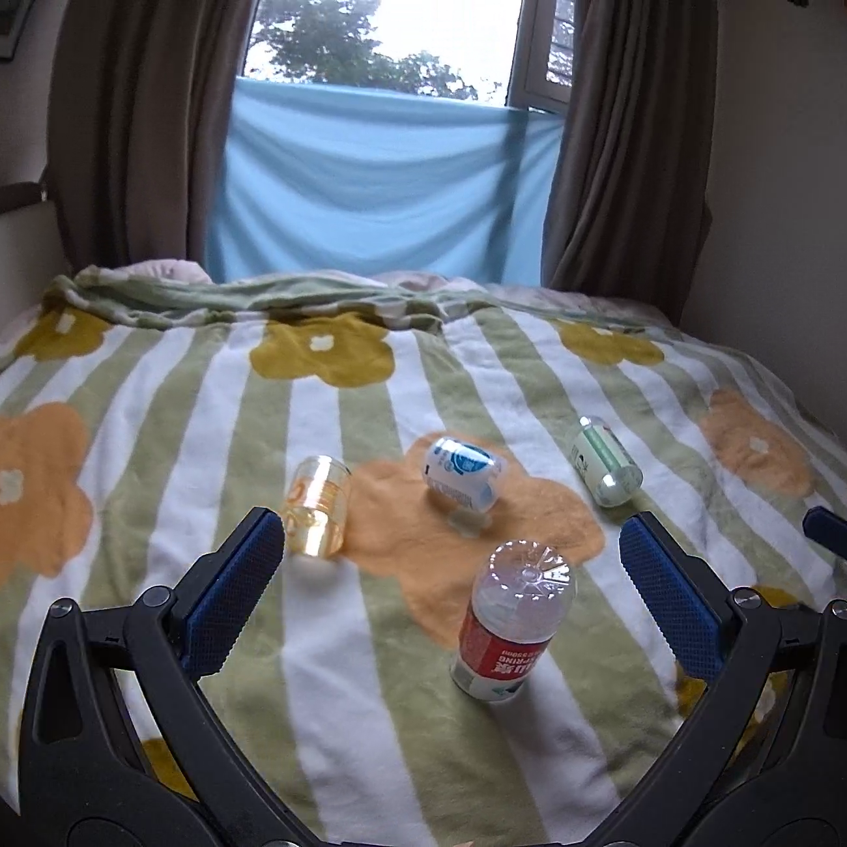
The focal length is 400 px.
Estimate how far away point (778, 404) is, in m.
0.679
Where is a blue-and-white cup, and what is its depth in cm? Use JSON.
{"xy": [464, 476], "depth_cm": 38.9}
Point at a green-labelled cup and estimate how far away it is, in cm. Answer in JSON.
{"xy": [607, 463], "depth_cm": 41.9}
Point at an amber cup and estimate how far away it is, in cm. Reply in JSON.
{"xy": [318, 507], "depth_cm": 31.4}
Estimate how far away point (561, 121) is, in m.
1.080
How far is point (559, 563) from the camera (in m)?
0.224
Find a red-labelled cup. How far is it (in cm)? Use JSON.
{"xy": [513, 629], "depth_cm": 20.0}
